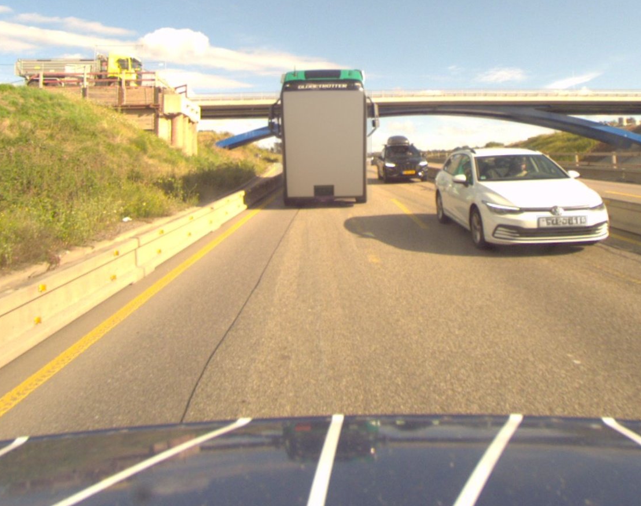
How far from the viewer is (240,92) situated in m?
62.0

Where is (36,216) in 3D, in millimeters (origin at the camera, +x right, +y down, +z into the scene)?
(-4984, -682, 9521)

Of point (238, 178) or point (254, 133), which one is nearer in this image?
point (238, 178)

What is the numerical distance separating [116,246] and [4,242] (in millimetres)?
2568

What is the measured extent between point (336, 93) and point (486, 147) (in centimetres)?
2928

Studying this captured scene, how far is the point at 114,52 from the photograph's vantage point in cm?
3701

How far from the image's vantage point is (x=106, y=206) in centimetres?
1136

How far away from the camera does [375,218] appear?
497 inches

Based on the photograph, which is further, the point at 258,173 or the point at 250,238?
the point at 258,173

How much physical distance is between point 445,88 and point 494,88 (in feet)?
20.4

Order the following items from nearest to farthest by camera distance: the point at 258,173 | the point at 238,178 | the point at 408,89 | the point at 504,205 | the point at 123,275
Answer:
the point at 123,275
the point at 504,205
the point at 238,178
the point at 258,173
the point at 408,89

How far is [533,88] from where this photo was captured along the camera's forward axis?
205ft

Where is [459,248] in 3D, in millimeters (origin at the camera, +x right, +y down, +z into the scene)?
(2296, -91, 8703)

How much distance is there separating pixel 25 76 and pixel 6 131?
21693 mm

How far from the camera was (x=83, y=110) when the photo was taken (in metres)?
29.6

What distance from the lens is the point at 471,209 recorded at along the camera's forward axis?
26.5 feet

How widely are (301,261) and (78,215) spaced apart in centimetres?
539

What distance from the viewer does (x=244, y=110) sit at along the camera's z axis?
2536 inches

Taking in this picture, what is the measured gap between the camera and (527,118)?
70591 mm

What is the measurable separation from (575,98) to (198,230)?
65809 millimetres

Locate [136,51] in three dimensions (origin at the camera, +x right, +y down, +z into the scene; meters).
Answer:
(-12.86, -14.02, 35.41)

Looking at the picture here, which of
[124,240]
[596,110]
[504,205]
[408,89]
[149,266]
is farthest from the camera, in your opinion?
[596,110]

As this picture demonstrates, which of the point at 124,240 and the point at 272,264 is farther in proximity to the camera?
the point at 124,240
